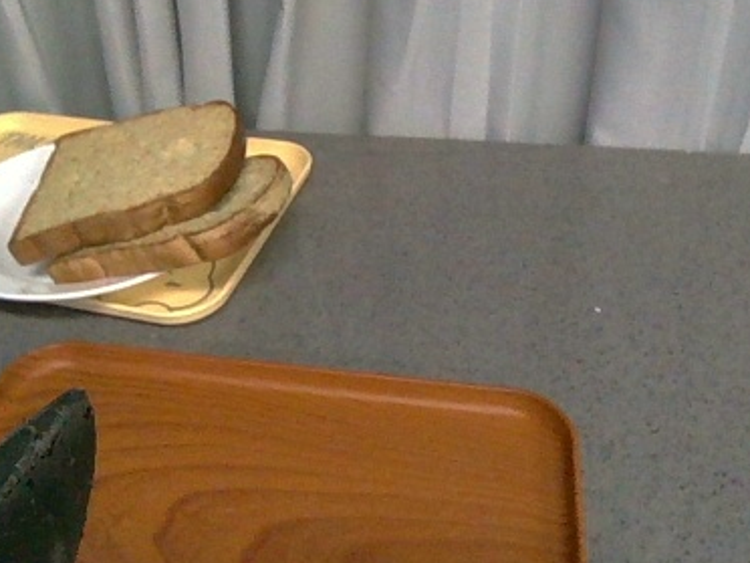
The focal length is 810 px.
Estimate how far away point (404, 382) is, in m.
0.435
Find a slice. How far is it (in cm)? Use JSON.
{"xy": [121, 180], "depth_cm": 48.7}
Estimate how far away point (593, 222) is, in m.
0.582
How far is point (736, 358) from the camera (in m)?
0.461
